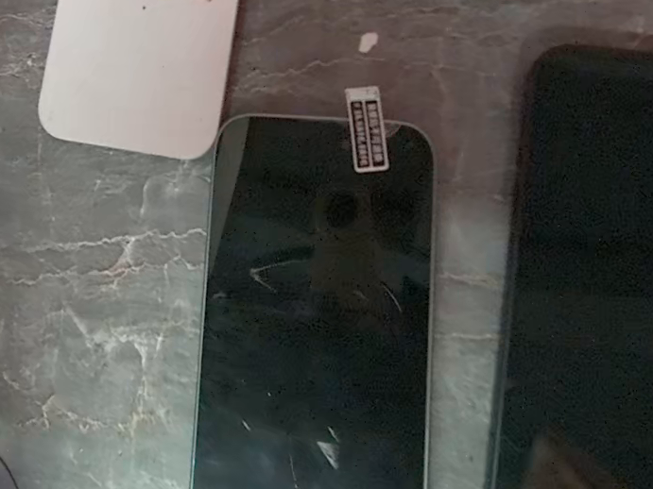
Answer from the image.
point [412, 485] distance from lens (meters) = 0.213
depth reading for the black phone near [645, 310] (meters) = 0.211
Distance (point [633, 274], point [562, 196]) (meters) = 0.027
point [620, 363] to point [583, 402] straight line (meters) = 0.015
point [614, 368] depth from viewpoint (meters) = 0.212
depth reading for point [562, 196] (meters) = 0.211
